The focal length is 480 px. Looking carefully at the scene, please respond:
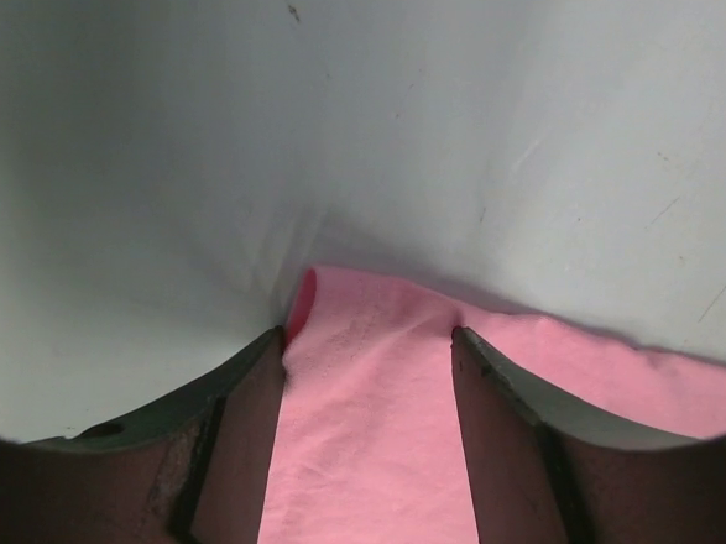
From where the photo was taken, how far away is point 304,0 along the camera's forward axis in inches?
4.09

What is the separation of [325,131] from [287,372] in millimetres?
77

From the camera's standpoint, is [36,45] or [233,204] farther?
[233,204]

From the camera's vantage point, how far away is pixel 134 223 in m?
0.123

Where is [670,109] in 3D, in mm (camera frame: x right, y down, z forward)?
(85, -45, 131)

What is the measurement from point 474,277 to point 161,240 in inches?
3.58

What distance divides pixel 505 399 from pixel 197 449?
0.055m

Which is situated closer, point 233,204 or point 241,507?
point 241,507

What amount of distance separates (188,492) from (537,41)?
0.394 ft

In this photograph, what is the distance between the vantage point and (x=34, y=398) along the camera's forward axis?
5.79 inches

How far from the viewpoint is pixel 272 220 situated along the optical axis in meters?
0.129

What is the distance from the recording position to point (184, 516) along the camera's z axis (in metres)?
0.070

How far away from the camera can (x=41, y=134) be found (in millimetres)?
109

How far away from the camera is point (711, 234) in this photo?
15.8cm

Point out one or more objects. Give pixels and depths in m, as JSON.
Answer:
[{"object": "pink cloth", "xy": [367, 476], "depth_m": 0.194}]

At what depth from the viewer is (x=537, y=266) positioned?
0.153 metres

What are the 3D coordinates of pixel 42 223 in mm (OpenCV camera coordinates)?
(-79, -12, 119)

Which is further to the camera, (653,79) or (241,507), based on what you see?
(653,79)
